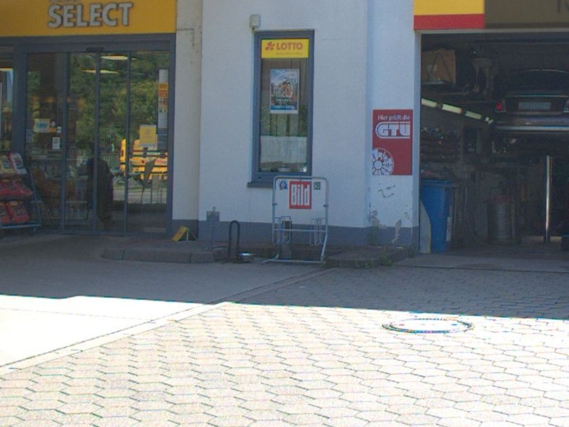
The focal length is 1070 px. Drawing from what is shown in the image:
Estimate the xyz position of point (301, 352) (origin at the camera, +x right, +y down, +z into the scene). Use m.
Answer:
(0.13, 0.97, 8.03)

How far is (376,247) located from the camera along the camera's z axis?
15.3m

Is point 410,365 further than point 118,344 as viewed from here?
No

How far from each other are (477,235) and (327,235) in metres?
3.01

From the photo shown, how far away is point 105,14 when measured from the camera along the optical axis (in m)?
17.0

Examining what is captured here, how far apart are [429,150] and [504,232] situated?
199 centimetres

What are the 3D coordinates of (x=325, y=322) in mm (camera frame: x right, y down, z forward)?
(366, 919, 9601)

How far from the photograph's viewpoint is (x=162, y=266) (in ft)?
47.0

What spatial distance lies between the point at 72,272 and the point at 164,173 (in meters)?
4.08

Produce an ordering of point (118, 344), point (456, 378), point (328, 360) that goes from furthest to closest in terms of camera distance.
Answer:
1. point (118, 344)
2. point (328, 360)
3. point (456, 378)

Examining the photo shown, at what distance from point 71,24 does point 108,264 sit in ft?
14.7

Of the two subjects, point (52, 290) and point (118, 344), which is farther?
point (52, 290)

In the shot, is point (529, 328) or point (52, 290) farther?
point (52, 290)

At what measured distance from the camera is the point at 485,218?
20.5m

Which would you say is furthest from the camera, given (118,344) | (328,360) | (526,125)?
(526,125)

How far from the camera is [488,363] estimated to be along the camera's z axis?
7656 millimetres

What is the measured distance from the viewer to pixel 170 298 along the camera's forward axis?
36.7 ft

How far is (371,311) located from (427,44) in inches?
311

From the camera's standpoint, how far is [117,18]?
16.9 m

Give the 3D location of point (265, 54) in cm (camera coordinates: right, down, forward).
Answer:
(-28, -223, 1582)

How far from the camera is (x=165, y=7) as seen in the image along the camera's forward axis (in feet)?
54.5

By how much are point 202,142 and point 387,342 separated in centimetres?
853

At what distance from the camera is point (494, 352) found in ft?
26.4
